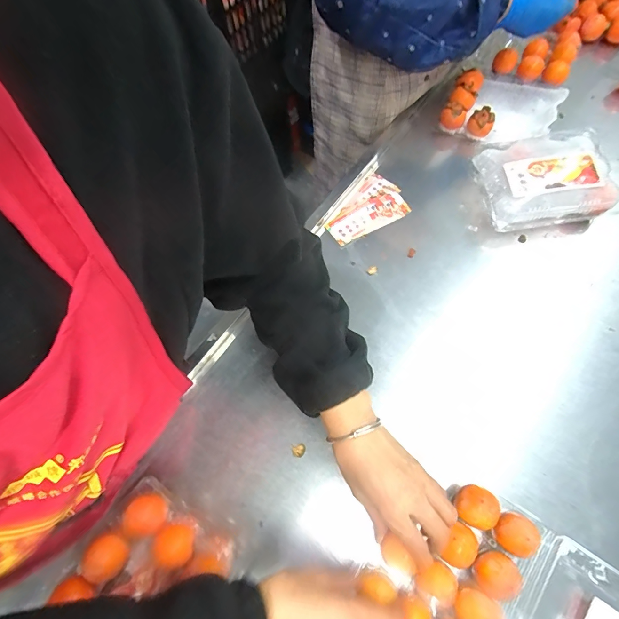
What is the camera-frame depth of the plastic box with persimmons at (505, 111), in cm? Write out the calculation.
Edge pixels: (448, 98), (555, 120)
Real size across the line of sight ≈ 19.6 cm
Size in the image = √((555 − 448)² + (120 − 98)²) = 109 px
Focal length ≈ 370 px
Depth = focal length × real size ÷ size in the image = 370 × 19.6 ÷ 109 = 66.5 cm
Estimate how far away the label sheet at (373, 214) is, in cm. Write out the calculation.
Edge pixels: (326, 230), (400, 189)
Real size across the line of sight ≈ 14.1 cm
Size in the image = √((400 − 326)² + (230 − 189)²) = 85 px
Depth = focal length × real size ÷ size in the image = 370 × 14.1 ÷ 85 = 61.4 cm
